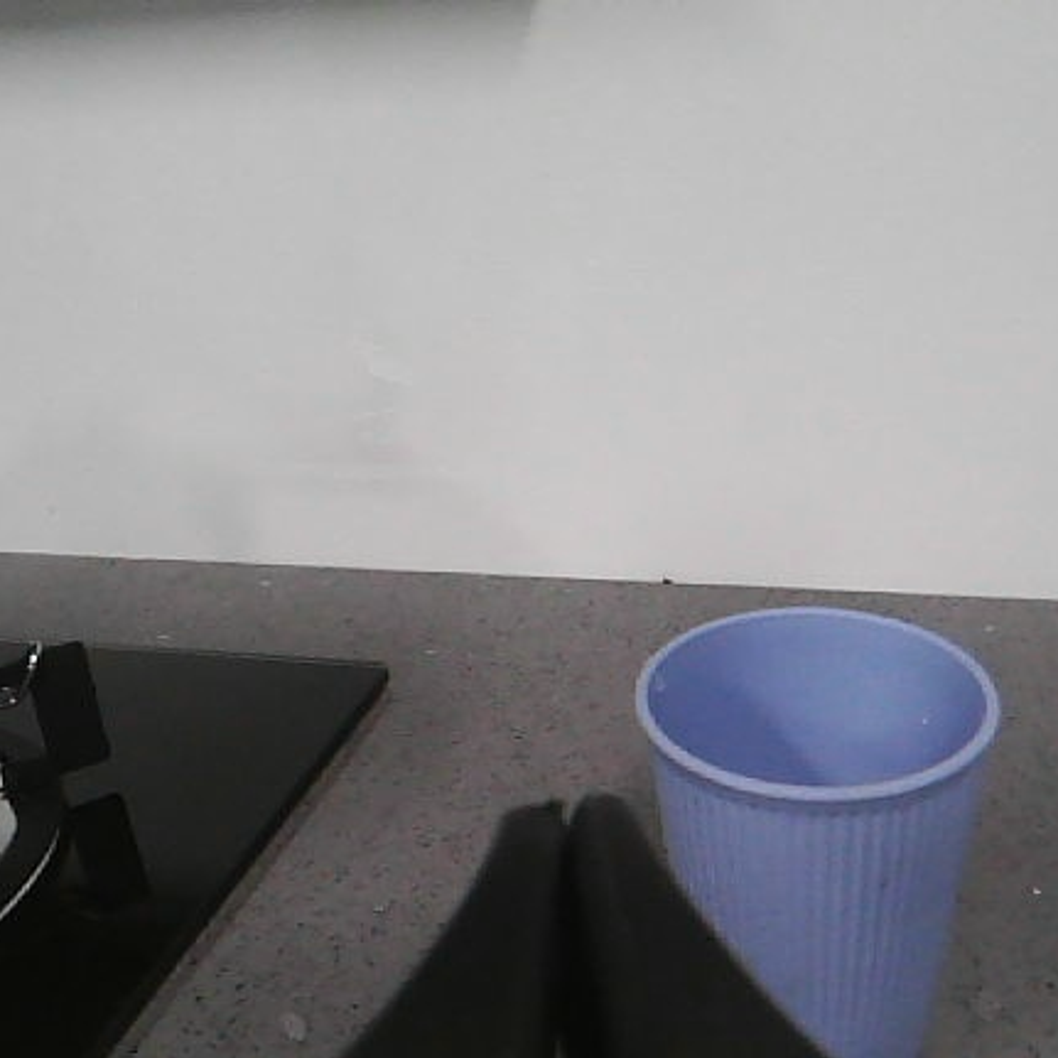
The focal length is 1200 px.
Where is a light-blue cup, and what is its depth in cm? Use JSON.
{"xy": [823, 737], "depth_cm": 32.0}
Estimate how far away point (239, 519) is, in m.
0.63
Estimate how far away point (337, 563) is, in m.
0.62
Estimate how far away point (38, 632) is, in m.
0.58
